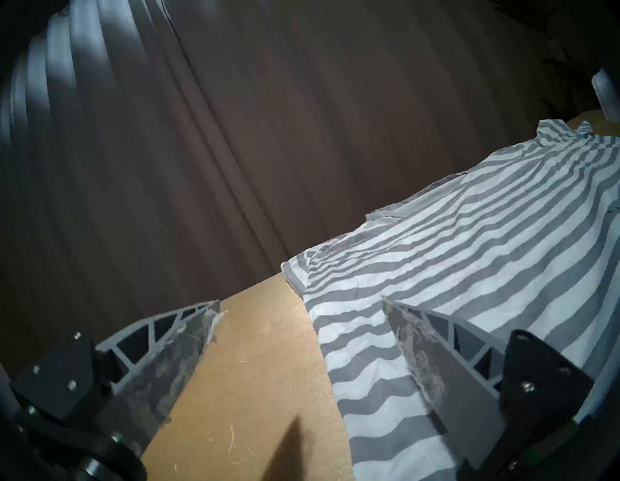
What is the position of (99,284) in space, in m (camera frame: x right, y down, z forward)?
(-0.989, 0.221, 0.990)

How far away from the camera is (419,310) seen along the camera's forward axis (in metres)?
0.088

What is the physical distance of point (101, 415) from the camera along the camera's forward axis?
41 mm

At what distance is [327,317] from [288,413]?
0.087 m

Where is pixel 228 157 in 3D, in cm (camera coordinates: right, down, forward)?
(-31.6, -32.9, 93.7)

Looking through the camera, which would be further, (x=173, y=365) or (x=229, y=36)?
(x=229, y=36)

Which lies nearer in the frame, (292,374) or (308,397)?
(308,397)

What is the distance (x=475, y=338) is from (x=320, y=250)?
1.174 feet

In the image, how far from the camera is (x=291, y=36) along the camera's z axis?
908 millimetres

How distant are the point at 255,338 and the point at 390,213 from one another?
304 millimetres

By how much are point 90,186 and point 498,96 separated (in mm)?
1980

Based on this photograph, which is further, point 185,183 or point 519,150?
point 185,183

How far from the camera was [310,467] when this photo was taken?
103 mm

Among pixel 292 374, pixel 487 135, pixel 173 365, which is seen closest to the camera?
pixel 173 365

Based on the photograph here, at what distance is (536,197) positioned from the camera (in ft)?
0.746

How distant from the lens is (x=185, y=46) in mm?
874

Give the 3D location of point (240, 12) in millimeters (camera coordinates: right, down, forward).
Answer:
(-289, -1011, 875)

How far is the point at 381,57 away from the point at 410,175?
53.7cm

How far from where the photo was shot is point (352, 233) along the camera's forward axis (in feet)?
1.363

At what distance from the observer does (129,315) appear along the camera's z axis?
102.0 cm

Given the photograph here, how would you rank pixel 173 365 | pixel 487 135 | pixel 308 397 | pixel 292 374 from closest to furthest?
pixel 173 365 → pixel 308 397 → pixel 292 374 → pixel 487 135

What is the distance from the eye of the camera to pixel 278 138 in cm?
97.0

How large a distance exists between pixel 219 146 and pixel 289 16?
0.668 meters
